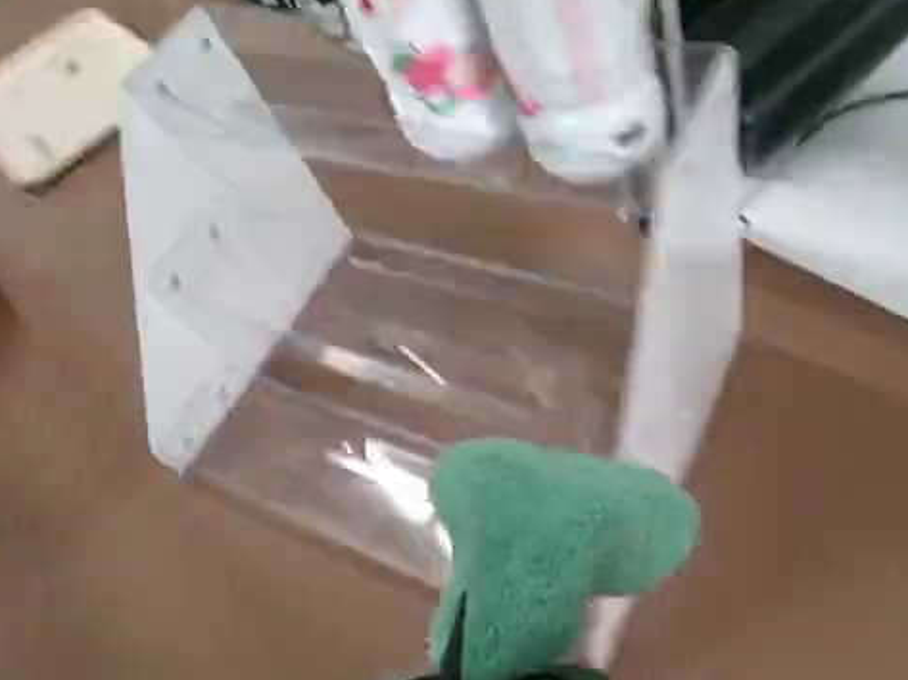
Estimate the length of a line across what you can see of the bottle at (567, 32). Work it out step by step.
Real size ≈ 6.2 cm
Opposite edges: (494, 47), (648, 16)
Size in the image = √((648 − 494)² + (47 − 16)²) = 157 px
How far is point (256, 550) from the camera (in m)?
0.495
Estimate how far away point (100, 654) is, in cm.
48.1
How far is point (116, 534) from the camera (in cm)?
52.9
